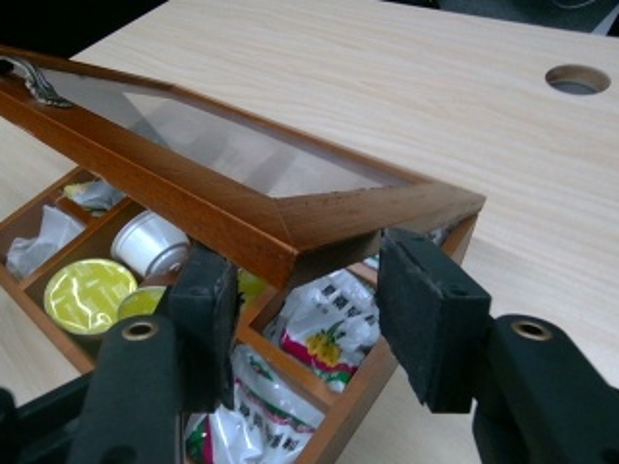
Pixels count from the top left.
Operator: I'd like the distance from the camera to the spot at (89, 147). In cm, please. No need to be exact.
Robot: approx. 12 cm
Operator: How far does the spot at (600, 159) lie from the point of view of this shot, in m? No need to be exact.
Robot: approx. 0.33 m
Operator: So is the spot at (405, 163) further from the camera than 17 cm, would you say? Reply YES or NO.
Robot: YES
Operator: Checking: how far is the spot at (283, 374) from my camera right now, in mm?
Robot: approx. 191 mm
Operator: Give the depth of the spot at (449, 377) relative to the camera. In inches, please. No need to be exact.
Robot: approx. 3 in
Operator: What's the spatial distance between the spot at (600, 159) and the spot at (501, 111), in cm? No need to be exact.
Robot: approx. 8 cm
